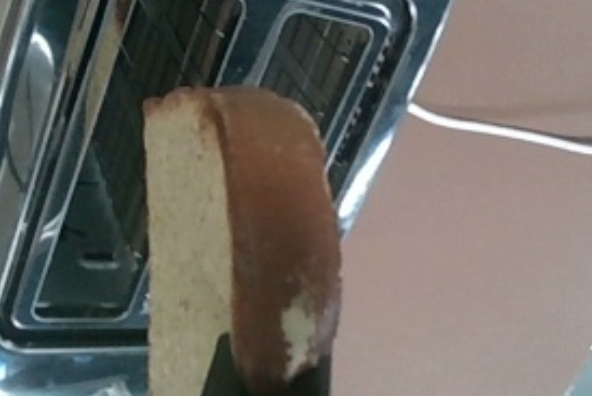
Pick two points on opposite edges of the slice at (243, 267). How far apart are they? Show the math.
Physical size ≈ 5.6 cm
Edge pixels: (239, 85), (247, 386)
Size in pixels = √((247 − 239)² + (386 − 85)²) = 301 px
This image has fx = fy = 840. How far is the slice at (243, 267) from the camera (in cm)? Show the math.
Distance from the camera = focal length × physical size / size in pixels = 840 × 5.6 / 301 = 15.6 cm
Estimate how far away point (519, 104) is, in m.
0.634
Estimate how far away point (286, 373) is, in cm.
13.8
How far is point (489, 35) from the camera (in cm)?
58.6
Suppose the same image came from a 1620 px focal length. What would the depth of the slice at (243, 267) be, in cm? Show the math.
Distance from the camera = focal length × physical size / size in pixels = 1620 × 5.6 / 301 = 30.1 cm
